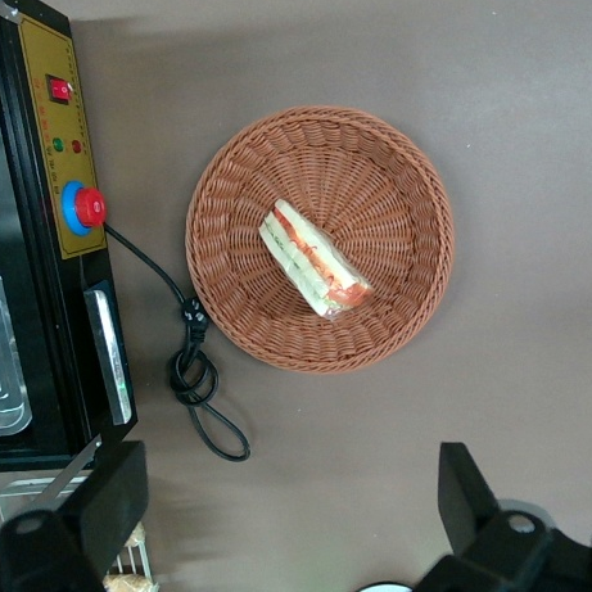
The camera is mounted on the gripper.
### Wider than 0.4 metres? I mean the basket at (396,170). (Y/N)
N

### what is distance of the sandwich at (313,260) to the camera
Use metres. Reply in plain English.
In this image, the depth of the sandwich at (313,260) is roughly 0.506 metres.

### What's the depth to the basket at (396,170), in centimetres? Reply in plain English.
The basket at (396,170) sits 54.9 centimetres from the camera.

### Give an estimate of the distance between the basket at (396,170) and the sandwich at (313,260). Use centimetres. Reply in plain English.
The distance of the basket at (396,170) from the sandwich at (313,260) is about 14.2 centimetres.

